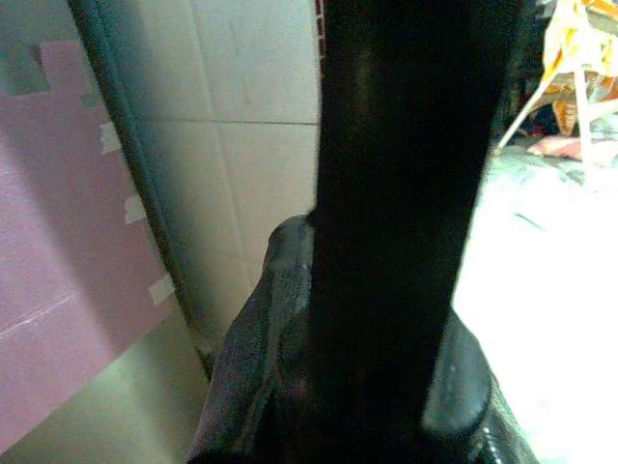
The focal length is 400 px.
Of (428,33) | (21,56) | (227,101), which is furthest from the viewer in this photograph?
(227,101)

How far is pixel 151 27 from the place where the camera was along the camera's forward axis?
0.562 metres

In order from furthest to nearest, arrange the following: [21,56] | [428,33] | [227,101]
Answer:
[227,101] > [21,56] > [428,33]

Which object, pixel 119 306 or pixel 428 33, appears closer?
pixel 428 33

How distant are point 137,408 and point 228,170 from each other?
399 mm

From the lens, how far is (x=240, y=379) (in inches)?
2.35

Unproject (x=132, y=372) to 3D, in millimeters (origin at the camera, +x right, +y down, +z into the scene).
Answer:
(-273, 215, 602)

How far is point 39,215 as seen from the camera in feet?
1.517

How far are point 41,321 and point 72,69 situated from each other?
1.019ft

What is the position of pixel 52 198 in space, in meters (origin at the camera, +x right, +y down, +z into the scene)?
(-0.312, -0.040, 0.475)

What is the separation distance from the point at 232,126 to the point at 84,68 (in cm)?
19.5

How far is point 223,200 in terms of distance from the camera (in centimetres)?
64.7

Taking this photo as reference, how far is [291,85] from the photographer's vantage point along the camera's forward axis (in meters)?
0.481

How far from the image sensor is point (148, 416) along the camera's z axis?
0.645 metres

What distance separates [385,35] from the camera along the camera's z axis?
0.172 ft

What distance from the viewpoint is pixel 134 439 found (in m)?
0.625

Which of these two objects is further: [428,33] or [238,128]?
[238,128]

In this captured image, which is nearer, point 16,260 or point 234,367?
point 234,367

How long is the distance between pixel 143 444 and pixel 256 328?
718mm

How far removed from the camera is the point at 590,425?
85.1cm

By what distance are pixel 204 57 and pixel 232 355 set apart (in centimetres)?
55.5

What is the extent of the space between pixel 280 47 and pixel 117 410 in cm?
55.5

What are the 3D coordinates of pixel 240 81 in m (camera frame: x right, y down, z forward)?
(-0.093, -0.198, 0.521)
